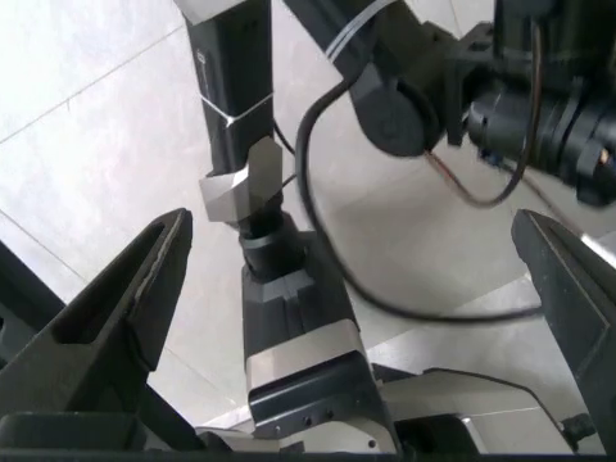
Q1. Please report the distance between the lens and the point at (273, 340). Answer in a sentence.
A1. Measured from the camera, the point at (273, 340) is 530 mm away.

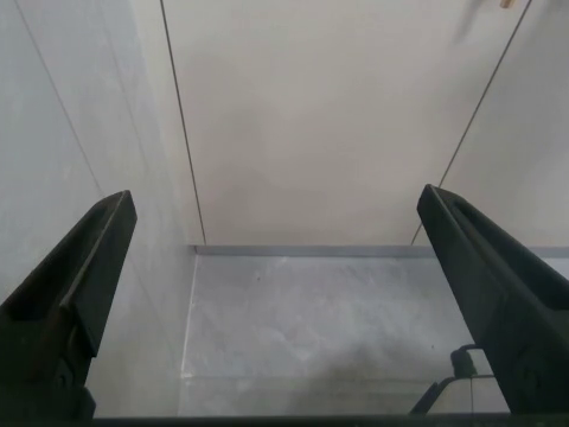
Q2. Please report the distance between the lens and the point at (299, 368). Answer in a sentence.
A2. Measured from the camera, the point at (299, 368) is 659 mm away.

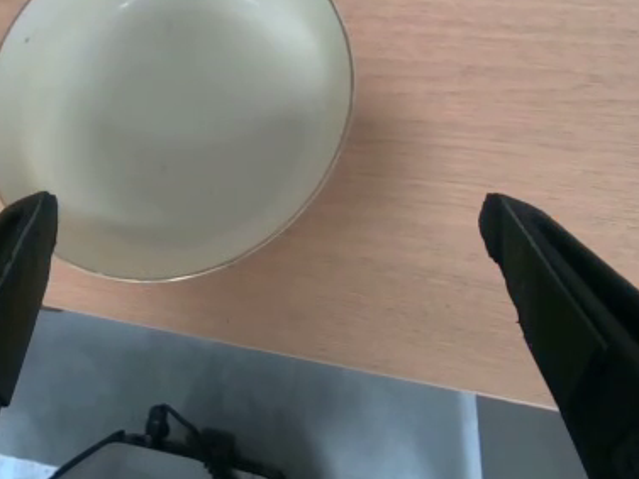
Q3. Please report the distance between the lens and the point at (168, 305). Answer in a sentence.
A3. Measured from the camera, the point at (168, 305) is 220 mm away.

